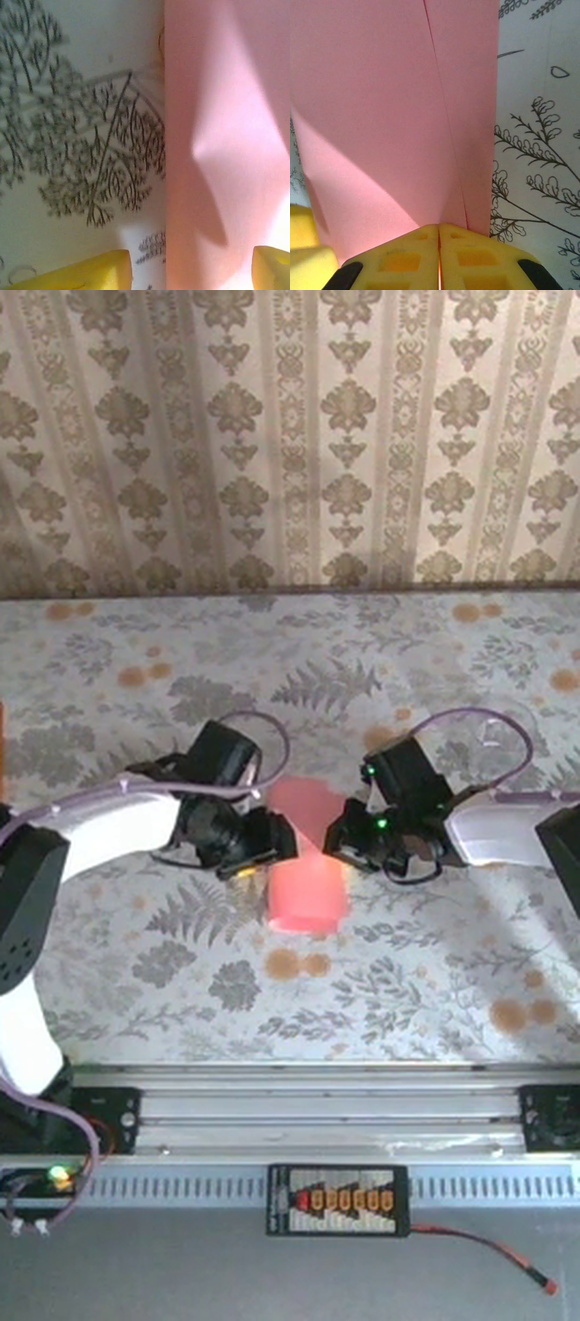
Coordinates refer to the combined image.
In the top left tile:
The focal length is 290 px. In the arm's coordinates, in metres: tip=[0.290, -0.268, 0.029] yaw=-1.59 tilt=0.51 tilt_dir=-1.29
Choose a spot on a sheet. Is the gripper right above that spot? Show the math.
Sheet: at (264, 113)
Where the gripper would land: (175, 241)
Offset right in the image ≈ 0.037 m
Offset up in the image ≈ 0.045 m
Image right, in the arm's axes = (cos(yaw), sin(yaw)) = (cos(-1.59), sin(-1.59)) = (-0.019, -1.000)
Image up, in the arm's axes = (-sin(yaw), cos(yaw)) = (1.000, -0.019)
Move = offset right * image right + offset up * image up = 0.037 * (-0.019, -1.000) + 0.045 * (1.000, -0.019) = (0.044, -0.038) m
New position = tip + move = (0.290, -0.268) + (0.044, -0.038) = (0.334, -0.306) m
Distance to move = sqrt(0.044^2 + (-0.038)^2) = 0.058 m
Lined up (within 0.02 m)? 0.058 >= 0.02, so no
